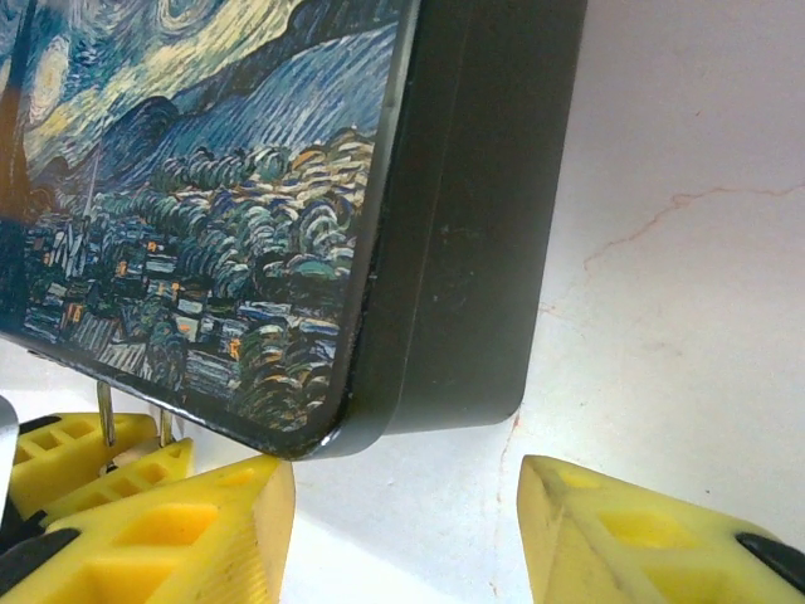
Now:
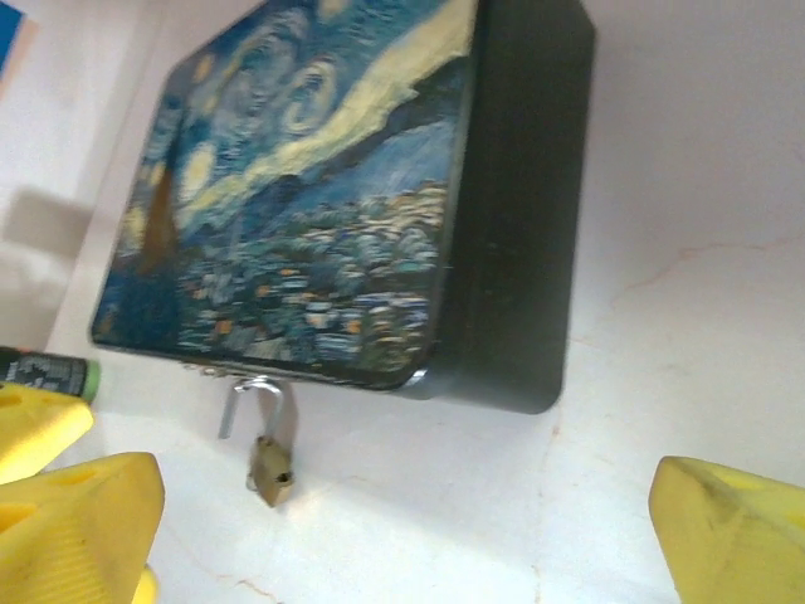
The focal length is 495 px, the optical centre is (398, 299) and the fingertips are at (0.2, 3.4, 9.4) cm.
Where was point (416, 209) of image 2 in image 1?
[328, 174]
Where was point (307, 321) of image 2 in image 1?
[176, 327]
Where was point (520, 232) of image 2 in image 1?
[480, 198]
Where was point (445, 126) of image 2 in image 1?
[379, 38]
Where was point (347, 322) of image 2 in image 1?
[228, 340]
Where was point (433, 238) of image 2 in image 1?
[349, 226]
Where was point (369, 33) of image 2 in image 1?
out of view
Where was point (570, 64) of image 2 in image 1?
out of view
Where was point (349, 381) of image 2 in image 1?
[228, 432]
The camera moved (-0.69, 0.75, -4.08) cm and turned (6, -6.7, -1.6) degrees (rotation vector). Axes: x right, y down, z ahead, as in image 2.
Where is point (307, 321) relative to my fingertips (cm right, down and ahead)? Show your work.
In image 1: (176, 327)
Lens distortion: small
Corrected for the turn = (176, 327) rotated by (-6, 6.7, 1.6) degrees = (239, 372)
Parallax in x = 239 - 307 = -68 px
Pixels from centre = 239 - 398 = -159 px
Depth = (focal length × move right - pixels from centre × move ahead) / parallax = (495 × (-0.69) - (-159) × (-4.08)) / (-68) = (-341.55 - 648.72) / (-68) = -990.27 / (-68) = 14.6 cm
Right of the camera = (x - centre x) × depth / focal length = (307 - 398) × 14.6 / 495 = -2.7 cm
Down from the camera = (y - centre y) × depth / focal length = (321 - 299) × 14.6 / 495 = 0.6 cm
From the fingertips = (right, down, depth) - fingertips = (-2.7, 0.6, 14.6) - (0.2, 3.4, 9.4) = (-2.9, -2.8, 5.2) cm
Would the fingertips close on that exact spot? no
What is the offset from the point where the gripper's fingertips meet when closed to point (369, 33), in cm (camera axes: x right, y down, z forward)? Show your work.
In image 1: out of view, so can't triangulate
Depth ≈ 17.0 cm
Right of the camera ≈ -1.0 cm
Down from the camera ≈ -9.3 cm
From the fingertips = (right, down, depth) - fingertips = (-1.0, -9.3, 17.0) - (0.2, 3.4, 9.4) = (-1.2, -12.7, 7.6) cm
Would the fingertips close on that exact spot? no
